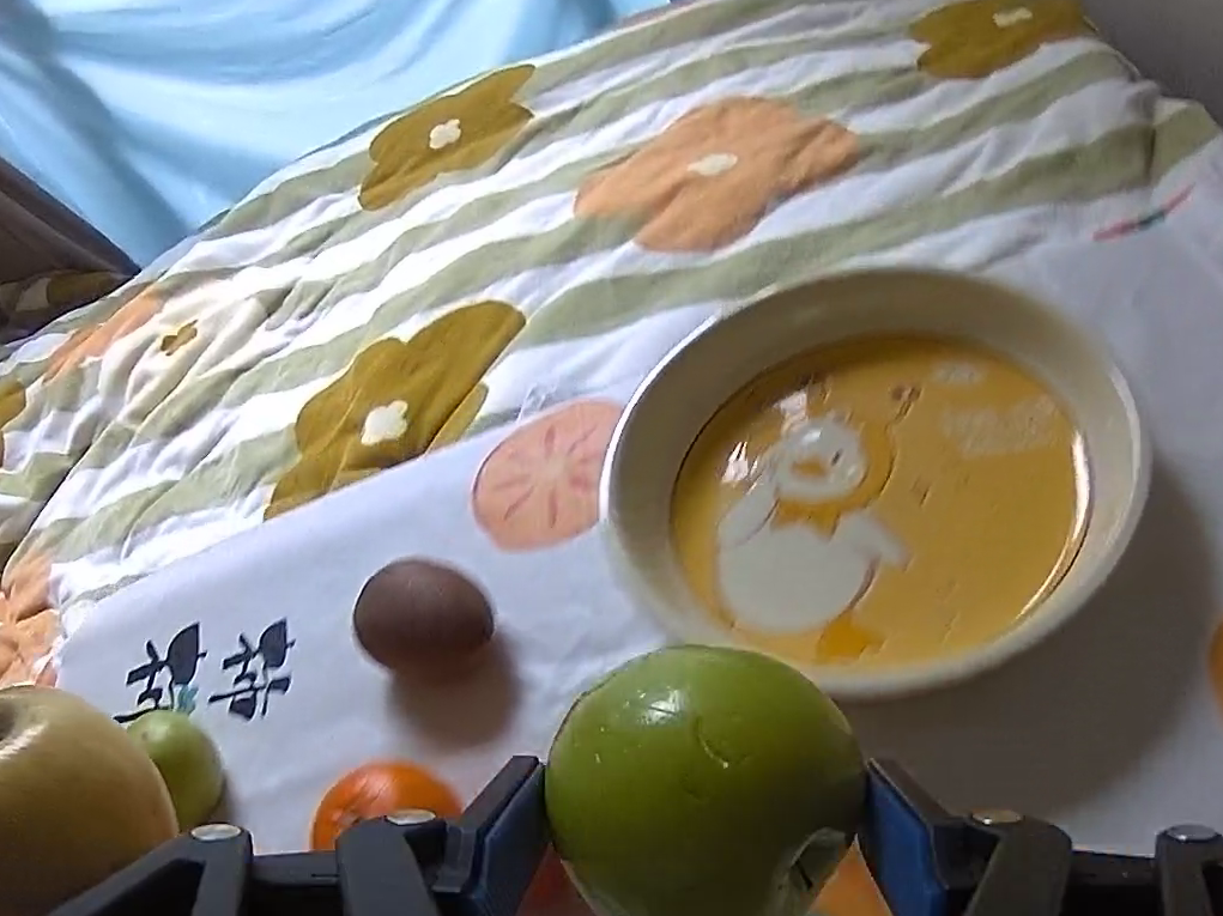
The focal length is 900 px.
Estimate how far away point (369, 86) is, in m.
1.361
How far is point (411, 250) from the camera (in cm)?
93.3
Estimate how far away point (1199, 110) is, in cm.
64.3
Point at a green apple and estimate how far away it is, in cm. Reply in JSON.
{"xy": [704, 802], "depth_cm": 11.5}
